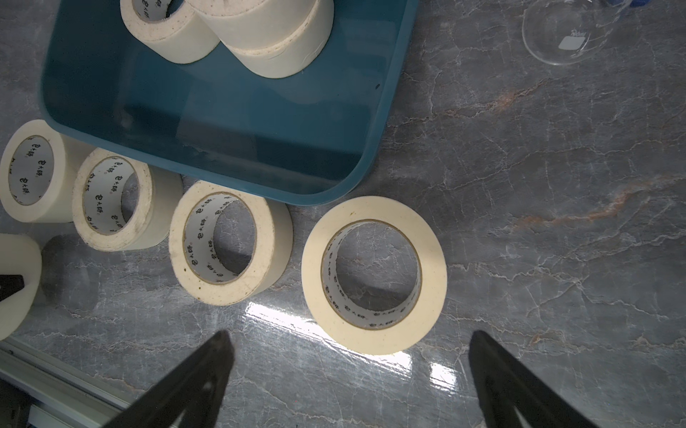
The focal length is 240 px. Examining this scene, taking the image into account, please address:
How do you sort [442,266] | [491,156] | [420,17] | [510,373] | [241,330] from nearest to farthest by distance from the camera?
[510,373], [442,266], [491,156], [420,17], [241,330]

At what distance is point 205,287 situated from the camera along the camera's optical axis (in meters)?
0.224

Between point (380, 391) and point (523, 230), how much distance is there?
17.8cm

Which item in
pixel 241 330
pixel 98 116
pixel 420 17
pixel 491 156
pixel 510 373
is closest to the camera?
pixel 510 373

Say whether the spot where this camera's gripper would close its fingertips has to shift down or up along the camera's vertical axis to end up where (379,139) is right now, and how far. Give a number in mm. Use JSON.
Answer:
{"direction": "up", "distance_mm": 93}

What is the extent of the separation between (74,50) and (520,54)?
0.443 m

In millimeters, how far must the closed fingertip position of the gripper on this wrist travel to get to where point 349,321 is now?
103

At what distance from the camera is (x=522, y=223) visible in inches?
7.79

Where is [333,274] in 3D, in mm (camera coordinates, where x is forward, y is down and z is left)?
(225, 57, 13)

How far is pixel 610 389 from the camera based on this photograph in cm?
17.8

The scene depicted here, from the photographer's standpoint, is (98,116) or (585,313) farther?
(98,116)

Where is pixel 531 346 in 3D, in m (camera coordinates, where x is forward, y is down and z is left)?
(0.191, 0.102, -0.146)

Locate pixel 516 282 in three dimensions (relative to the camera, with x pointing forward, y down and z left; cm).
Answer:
(19.6, 5.6, -13.7)

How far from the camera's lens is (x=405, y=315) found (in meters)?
0.181

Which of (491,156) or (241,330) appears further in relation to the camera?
(241,330)

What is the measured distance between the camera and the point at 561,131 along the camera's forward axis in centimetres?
19.6

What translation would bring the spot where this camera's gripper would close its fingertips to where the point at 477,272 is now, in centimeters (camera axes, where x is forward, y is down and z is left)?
(10.8, 0.0, -10.8)

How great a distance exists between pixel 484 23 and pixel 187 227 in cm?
32.7

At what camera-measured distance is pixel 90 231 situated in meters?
0.263

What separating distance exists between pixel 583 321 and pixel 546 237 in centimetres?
6.4

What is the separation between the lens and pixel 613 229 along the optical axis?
0.184m

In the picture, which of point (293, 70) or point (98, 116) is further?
point (98, 116)

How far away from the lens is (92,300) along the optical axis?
0.999ft

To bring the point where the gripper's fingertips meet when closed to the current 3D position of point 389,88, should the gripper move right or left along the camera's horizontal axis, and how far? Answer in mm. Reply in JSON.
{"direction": "right", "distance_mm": 27}

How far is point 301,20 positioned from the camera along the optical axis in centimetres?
20.9

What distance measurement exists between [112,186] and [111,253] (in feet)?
0.259

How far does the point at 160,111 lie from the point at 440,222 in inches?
13.39
